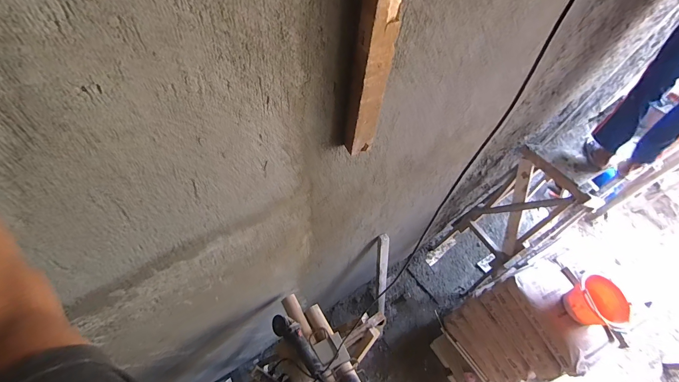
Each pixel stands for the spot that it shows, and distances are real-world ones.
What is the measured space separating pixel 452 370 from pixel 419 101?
234.2 cm

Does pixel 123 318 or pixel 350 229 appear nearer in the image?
pixel 123 318

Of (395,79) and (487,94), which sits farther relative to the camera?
(487,94)

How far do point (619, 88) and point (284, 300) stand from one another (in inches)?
99.57

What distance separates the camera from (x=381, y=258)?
1766 mm

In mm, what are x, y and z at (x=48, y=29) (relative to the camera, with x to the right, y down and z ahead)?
(-285, -158, 301)

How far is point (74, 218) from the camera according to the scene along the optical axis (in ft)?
1.590

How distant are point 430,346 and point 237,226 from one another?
238.0 cm

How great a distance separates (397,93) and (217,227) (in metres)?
0.533

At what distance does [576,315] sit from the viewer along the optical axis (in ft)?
5.548

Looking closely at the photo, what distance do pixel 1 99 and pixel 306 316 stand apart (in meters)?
1.312

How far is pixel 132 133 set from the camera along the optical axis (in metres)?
0.436

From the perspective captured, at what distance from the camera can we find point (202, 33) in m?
0.386

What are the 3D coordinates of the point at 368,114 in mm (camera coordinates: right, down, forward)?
(61, -161, 654)

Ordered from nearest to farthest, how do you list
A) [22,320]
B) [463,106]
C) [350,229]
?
[22,320] → [463,106] → [350,229]

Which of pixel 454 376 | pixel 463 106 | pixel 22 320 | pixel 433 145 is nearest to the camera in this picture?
pixel 22 320

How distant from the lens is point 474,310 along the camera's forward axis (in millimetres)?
2218

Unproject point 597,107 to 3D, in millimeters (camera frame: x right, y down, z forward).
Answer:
(1839, -598, 2243)

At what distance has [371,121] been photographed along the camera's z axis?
0.678 metres

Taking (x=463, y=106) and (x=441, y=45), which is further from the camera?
(x=463, y=106)

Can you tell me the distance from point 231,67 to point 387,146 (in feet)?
1.824

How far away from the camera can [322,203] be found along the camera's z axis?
0.965m

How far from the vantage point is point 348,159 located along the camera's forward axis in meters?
0.832
